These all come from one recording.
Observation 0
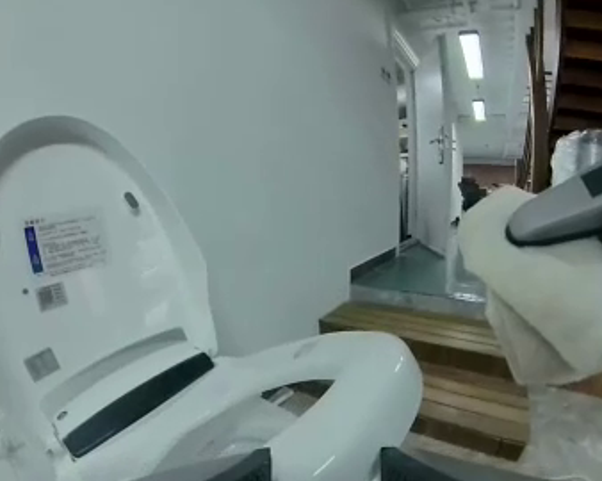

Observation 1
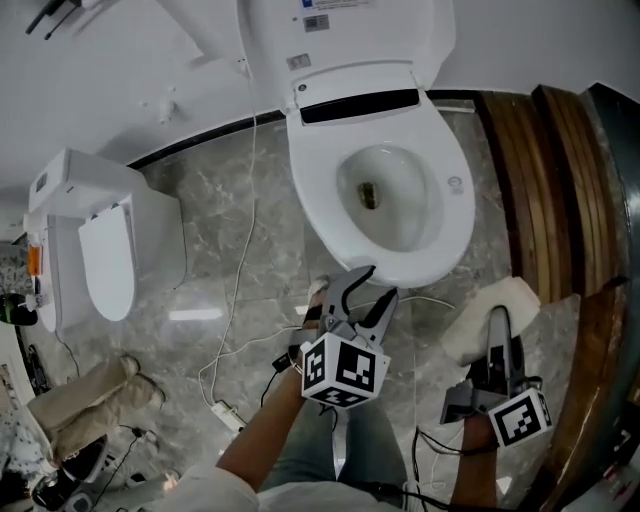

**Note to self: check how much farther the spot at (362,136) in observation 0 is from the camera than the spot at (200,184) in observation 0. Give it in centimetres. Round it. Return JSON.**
{"result_cm": 90}

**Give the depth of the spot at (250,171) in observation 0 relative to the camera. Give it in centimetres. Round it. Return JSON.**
{"result_cm": 99}

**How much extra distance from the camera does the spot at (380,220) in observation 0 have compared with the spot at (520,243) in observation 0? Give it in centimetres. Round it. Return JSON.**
{"result_cm": 182}

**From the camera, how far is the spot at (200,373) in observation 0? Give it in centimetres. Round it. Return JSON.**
{"result_cm": 45}

